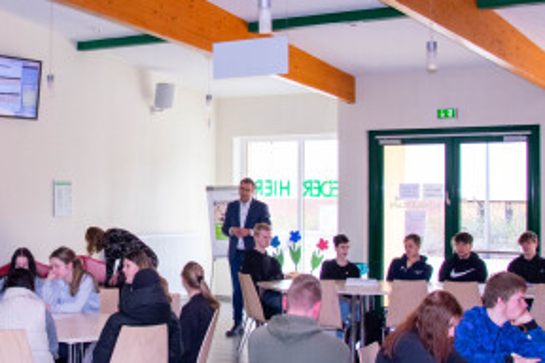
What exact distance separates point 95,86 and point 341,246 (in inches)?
162

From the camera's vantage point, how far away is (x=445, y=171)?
42.2ft

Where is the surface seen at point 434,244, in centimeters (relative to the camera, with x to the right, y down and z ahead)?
(203, 81, 1299)

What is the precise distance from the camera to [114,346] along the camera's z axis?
18.1 ft

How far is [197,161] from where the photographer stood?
1445 centimetres

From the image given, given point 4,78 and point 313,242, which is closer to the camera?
point 4,78

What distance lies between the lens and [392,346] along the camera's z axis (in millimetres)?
4317

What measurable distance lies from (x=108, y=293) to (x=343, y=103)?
6550mm

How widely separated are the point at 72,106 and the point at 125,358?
7.02 metres

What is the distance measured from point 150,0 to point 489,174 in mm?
5432

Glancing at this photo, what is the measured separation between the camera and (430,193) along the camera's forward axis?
1296 cm

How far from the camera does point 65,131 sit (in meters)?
11.8

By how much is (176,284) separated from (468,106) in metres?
4.64

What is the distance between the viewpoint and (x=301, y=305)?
424 centimetres

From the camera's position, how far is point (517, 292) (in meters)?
4.87

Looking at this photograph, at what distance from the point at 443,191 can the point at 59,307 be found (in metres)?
7.27

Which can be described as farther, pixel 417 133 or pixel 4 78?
pixel 417 133

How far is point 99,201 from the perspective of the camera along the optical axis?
12360 mm

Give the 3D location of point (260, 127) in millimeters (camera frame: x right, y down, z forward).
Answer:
(-195, -792, 14569)

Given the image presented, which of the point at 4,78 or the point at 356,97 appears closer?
the point at 4,78

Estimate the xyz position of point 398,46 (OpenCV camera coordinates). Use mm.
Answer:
(1408, -1542, 11506)
